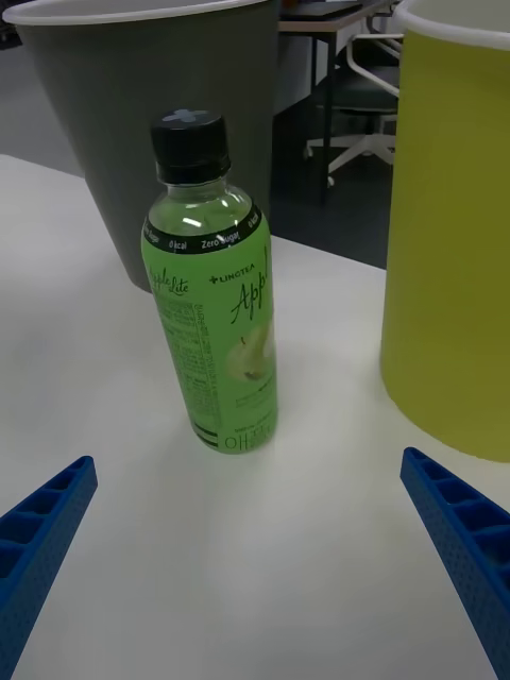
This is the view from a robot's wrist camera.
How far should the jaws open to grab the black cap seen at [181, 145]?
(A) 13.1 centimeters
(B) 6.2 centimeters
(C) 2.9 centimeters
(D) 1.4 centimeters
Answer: C
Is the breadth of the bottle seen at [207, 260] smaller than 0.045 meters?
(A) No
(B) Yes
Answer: A
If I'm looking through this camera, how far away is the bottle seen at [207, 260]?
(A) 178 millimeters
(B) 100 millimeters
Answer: A
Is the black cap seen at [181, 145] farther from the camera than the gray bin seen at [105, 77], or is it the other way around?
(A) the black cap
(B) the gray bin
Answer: B
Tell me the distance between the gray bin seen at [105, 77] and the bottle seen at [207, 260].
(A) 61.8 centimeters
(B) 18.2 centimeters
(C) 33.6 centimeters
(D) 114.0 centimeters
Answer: B
